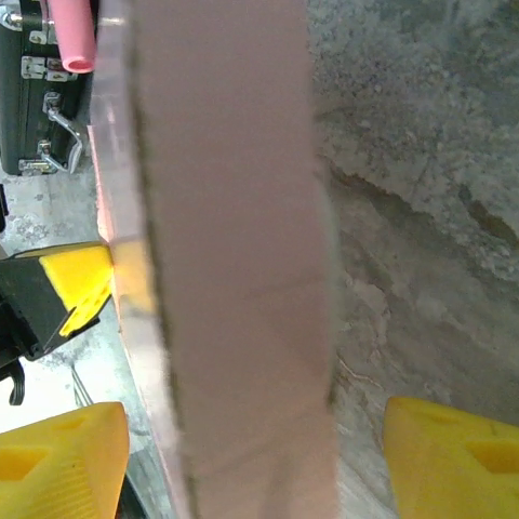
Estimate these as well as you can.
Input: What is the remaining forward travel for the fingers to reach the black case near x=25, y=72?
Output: 0.281 m
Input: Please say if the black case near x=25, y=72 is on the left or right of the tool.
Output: left
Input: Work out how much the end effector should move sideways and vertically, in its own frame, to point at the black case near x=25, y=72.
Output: 0.173 m left and 0.065 m up
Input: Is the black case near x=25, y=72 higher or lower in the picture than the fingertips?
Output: higher
